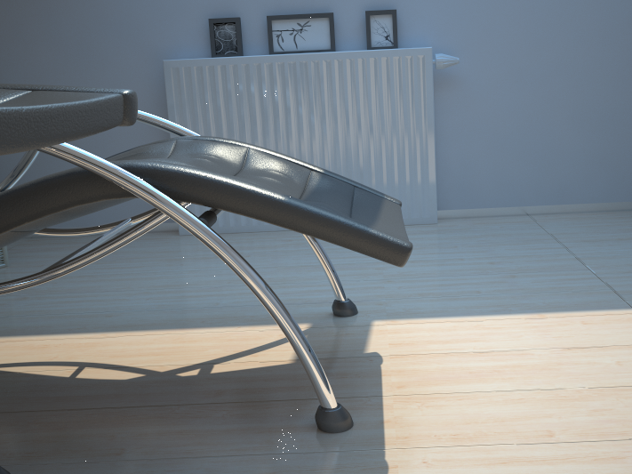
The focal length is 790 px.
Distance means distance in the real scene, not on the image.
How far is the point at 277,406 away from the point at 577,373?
686 mm

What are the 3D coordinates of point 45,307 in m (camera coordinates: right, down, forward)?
(-0.88, 0.23, 2.63)

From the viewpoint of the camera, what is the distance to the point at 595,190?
3.66m

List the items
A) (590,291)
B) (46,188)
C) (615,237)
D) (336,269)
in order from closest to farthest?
1. (46,188)
2. (590,291)
3. (336,269)
4. (615,237)

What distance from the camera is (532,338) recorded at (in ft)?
6.65

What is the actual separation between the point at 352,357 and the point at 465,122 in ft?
6.37

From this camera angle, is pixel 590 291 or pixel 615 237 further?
pixel 615 237

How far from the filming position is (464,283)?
2.59 meters

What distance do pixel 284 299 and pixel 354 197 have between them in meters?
0.62

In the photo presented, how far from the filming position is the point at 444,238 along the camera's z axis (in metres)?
3.29

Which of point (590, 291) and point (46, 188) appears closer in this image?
point (46, 188)

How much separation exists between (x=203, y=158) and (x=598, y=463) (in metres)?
1.12

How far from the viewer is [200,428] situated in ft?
5.39

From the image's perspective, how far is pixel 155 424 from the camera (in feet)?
5.49

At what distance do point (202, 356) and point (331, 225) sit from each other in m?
0.67

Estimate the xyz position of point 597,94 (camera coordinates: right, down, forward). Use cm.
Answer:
(130, -66, 357)

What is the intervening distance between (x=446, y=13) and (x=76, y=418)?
2.54m

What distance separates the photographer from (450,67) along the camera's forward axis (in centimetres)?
359

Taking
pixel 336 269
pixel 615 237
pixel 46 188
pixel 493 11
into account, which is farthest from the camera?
pixel 493 11

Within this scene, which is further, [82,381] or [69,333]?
[69,333]

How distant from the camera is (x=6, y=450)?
1608 mm

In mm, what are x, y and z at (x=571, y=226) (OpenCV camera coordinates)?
(1113, -46, 3380)

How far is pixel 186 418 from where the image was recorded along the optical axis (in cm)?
169
